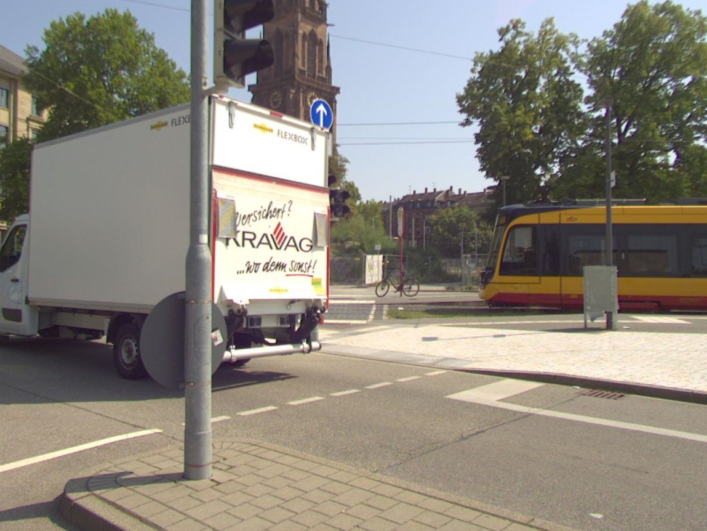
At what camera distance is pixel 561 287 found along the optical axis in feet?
63.1

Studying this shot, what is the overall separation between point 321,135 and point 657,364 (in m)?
5.62

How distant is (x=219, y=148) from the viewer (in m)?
6.48

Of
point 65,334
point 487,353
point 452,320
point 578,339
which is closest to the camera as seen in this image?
point 65,334

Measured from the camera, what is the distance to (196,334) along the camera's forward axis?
6.98m

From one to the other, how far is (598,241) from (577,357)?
1322 cm

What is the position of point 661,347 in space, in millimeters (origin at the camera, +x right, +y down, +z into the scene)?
(5015, 1303, 10511)

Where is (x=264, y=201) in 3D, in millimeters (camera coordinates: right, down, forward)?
(-958, -670, 6539)

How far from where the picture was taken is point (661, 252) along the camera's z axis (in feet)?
69.9

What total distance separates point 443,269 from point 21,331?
4128 cm

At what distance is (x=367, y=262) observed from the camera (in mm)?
7888

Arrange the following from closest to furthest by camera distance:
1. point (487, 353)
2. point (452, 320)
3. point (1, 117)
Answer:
point (487, 353), point (452, 320), point (1, 117)

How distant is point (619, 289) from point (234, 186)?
918 centimetres

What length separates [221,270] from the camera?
6401 millimetres

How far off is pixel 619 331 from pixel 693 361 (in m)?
3.49

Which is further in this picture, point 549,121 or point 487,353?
point 549,121

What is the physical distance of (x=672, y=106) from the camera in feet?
146

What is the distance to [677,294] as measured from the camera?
19055 millimetres

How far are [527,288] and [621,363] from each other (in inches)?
418

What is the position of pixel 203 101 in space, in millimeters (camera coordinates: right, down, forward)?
(-910, -964, 3633)

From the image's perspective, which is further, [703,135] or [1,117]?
[1,117]

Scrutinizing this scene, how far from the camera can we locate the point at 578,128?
53.1 metres

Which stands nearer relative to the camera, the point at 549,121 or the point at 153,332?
the point at 153,332
